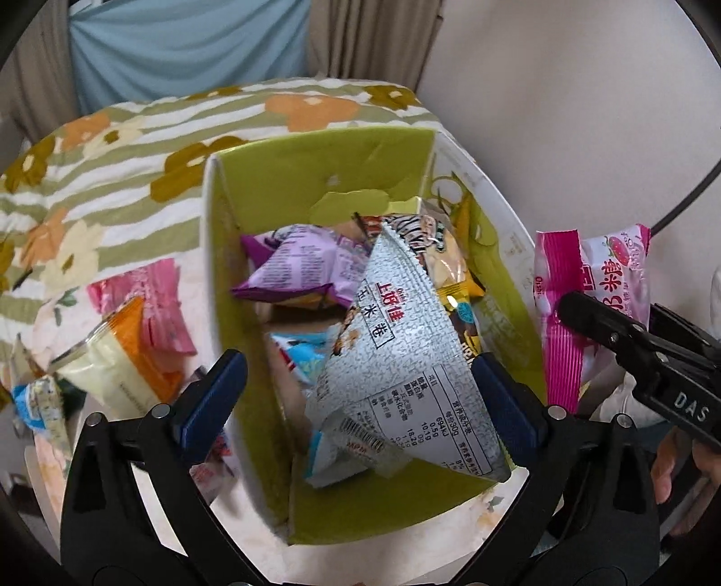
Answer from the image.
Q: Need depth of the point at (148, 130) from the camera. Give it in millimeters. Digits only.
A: 621
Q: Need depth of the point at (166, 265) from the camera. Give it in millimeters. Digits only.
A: 261
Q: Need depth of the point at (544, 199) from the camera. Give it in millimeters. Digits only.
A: 679
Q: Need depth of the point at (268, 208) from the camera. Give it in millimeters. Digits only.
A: 274
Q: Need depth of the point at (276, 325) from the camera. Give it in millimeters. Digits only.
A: 259
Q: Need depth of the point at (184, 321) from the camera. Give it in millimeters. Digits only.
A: 251
